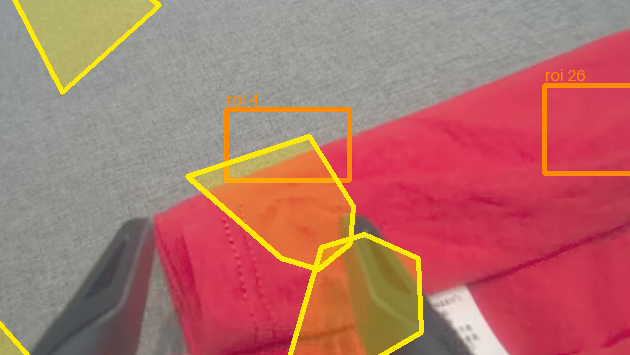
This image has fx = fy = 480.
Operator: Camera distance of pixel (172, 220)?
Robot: 13.9 centimetres
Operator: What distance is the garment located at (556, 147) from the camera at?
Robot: 16.1 centimetres
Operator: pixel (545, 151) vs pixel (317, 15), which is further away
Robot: pixel (317, 15)
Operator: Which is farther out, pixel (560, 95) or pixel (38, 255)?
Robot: pixel (560, 95)
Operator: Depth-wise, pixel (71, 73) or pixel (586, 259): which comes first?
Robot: pixel (586, 259)
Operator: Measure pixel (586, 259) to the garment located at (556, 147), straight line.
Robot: 3.5 centimetres
